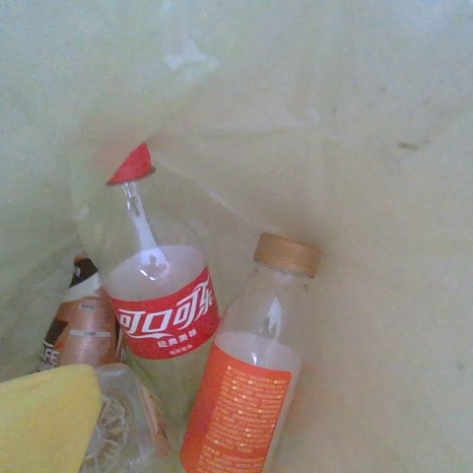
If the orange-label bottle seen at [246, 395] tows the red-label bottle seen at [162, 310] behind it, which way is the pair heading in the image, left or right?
right
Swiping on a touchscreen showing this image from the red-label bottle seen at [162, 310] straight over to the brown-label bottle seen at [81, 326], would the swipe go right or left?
left
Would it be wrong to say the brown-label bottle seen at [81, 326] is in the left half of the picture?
no
